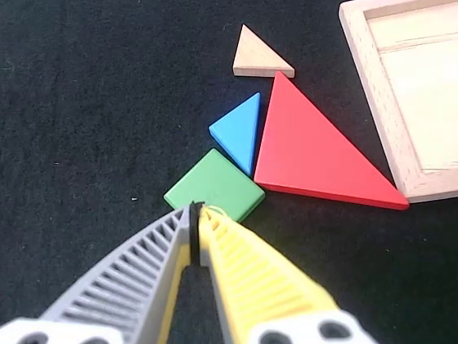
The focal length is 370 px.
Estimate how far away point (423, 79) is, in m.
0.177
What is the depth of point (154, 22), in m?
0.235
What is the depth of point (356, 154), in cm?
16.4
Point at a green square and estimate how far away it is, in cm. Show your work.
Pixel: (214, 186)
Edges: (188, 171), (241, 221)
Apparent size = sqrt((241 - 188)**2 + (221 - 171)**2) = 73 px
Physical size ~ 3.5 cm
Depth = focal length * physical size / apparent size = 370 * 3.5 / 73 = 17.7 cm
